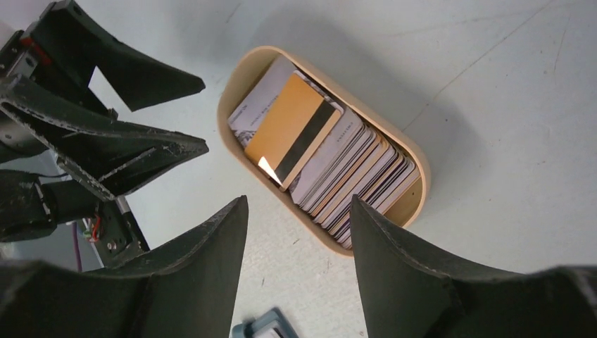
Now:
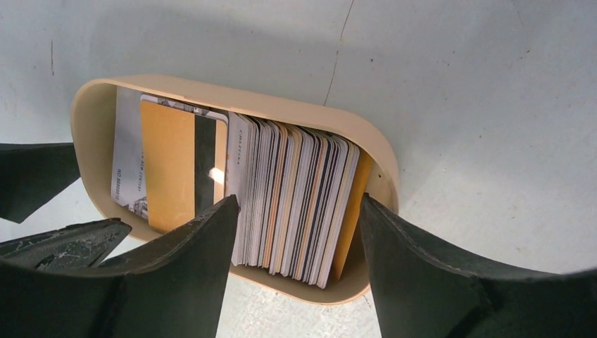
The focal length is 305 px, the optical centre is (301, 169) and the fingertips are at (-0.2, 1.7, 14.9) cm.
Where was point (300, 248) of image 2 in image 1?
[345, 215]
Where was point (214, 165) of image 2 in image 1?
[317, 134]
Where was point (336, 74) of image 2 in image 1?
[420, 118]
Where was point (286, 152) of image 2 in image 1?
[373, 150]
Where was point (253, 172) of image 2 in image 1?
[343, 151]
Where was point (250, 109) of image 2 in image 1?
[364, 113]
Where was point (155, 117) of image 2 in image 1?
[296, 87]
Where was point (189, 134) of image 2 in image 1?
[312, 108]
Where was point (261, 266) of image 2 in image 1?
[310, 213]
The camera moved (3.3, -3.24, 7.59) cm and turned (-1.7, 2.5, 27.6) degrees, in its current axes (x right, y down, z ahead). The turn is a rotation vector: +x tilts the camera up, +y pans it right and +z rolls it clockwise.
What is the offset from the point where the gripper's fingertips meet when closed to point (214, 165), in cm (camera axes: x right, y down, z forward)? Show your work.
In image 1: (317, 134)
Lens distortion: small
Corrected for the turn = (317, 134) rotated by (1.7, -2.5, -27.6) degrees = (284, 125)
Parallax in x = 284 - 214 = 70 px
Pixels from centre = 284 - 301 = -17 px
Depth = (focal length * move right - pixels from centre * move ahead) / parallax = (305 * 3.3 - (-17) * 7.59) / 70 = (1006.5 - (-129.03)) / 70 = 1135.53 / 70 = 16.2 cm
Right of the camera = (x - centre x) * depth / focal length = (214 - 301) * 16.2 / 305 = -4.6 cm
Down from the camera = (y - centre y) * depth / focal length = (165 - 169) * 16.2 / 305 = -0.2 cm
Offset = (right, down, depth) - fingertips = (-4.6, -0.2, 16.2) - (-0.2, 1.7, 14.9) = (-4.4, -1.9, 1.3) cm
Between the fingers? no
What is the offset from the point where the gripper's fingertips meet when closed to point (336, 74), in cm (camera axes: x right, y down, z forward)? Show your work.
In image 1: (420, 118)
Lens distortion: small
Corrected for the turn = (420, 118) rotated by (1.7, -2.5, -27.6) degrees = (367, 64)
Parallax in x = 367 - 336 = 31 px
Pixels from centre = 367 - 301 = 66 px
Depth = (focal length * move right - pixels from centre * move ahead) / parallax = (305 * 3.3 - 66 * 7.59) / 31 = (1006.5 - 500.94) / 31 = 505.56 / 31 = 16.3 cm
Right of the camera = (x - centre x) * depth / focal length = (336 - 301) * 16.3 / 305 = 1.9 cm
Down from the camera = (y - centre y) * depth / focal length = (74 - 169) * 16.3 / 305 = -5.1 cm
Offset = (right, down, depth) - fingertips = (1.9, -5.1, 16.3) - (-0.2, 1.7, 14.9) = (2.1, -6.8, 1.4) cm
Between the fingers? no
